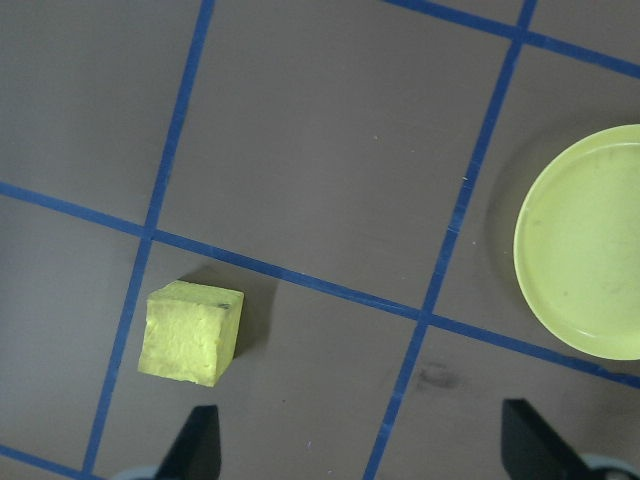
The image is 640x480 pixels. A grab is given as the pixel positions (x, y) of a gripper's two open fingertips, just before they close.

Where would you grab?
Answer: [[140, 324], [248, 340]]

